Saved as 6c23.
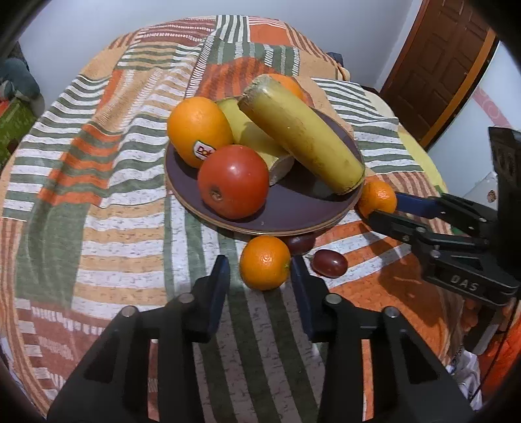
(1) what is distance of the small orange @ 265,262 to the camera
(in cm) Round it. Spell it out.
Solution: Eleven centimetres.
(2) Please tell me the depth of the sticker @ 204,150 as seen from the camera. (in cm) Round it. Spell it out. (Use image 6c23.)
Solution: Thirteen centimetres.
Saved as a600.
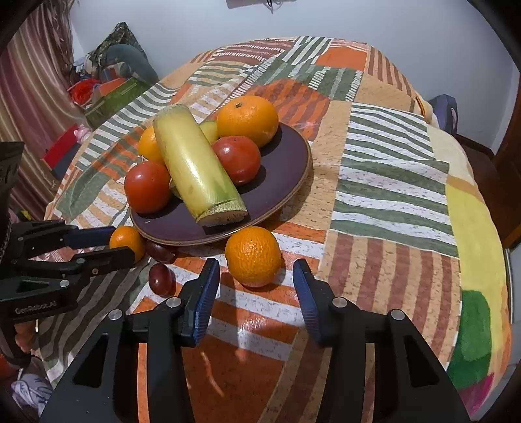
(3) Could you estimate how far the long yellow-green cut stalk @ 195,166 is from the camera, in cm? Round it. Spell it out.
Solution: Thirteen centimetres.
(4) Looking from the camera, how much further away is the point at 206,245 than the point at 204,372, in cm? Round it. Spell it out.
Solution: Six centimetres.
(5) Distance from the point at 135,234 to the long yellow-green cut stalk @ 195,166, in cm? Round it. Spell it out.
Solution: Eight centimetres.
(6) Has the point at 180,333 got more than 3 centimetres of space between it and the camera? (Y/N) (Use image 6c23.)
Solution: Y.
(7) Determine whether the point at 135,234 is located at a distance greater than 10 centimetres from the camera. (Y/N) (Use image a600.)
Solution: Y.
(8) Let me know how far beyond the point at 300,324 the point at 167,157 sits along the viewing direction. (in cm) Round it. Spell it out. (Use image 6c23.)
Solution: Five centimetres.
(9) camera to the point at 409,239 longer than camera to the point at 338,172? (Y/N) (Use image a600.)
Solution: N.
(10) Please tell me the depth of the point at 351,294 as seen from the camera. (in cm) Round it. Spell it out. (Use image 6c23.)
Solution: Thirteen centimetres.
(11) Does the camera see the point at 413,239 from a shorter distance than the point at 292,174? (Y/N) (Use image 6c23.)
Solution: Y.
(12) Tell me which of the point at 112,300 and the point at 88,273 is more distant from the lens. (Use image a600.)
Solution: The point at 112,300.
